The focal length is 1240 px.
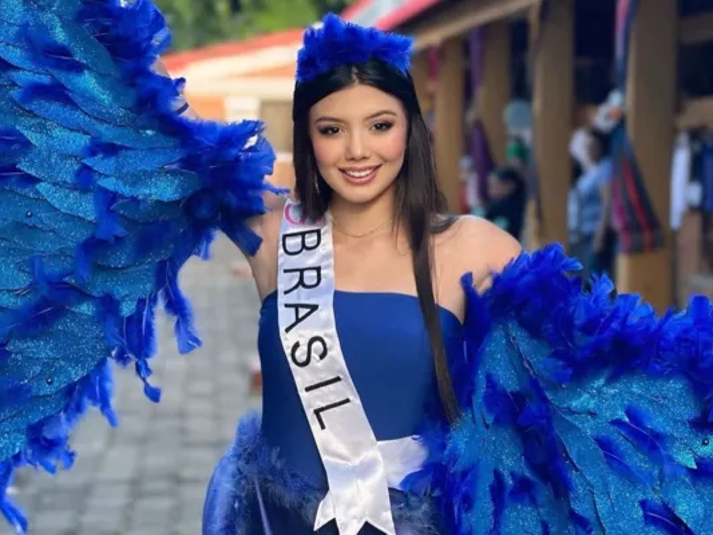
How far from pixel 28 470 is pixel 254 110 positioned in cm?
1496

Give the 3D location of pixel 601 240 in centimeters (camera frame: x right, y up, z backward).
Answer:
(129, 14, -654)

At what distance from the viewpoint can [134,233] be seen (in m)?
2.11

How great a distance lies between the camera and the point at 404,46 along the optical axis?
2.07 m

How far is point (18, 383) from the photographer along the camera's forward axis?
201 centimetres

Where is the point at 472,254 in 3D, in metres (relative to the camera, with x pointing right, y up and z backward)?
(0.19, 0.02, -2.07)

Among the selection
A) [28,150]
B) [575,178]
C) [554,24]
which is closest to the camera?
[28,150]

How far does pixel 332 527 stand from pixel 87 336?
0.52 m

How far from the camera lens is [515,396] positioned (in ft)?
6.74

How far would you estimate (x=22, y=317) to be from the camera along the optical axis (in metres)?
1.98

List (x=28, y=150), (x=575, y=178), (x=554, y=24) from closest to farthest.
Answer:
(x=28, y=150) → (x=554, y=24) → (x=575, y=178)

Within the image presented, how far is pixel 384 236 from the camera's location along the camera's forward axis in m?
2.10

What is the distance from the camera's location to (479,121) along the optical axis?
993 centimetres

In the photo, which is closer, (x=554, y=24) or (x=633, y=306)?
(x=633, y=306)

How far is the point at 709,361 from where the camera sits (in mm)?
1947

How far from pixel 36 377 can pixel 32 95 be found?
46 cm

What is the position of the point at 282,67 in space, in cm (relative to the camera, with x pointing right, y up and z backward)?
(-102, 276, -1718)

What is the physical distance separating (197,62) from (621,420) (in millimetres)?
15417

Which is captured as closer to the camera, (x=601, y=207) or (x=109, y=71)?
(x=109, y=71)

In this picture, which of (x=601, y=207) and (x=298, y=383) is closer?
(x=298, y=383)

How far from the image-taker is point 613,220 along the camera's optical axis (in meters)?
5.75

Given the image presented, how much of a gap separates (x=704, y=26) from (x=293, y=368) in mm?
4291

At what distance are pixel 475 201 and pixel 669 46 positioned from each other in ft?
14.6
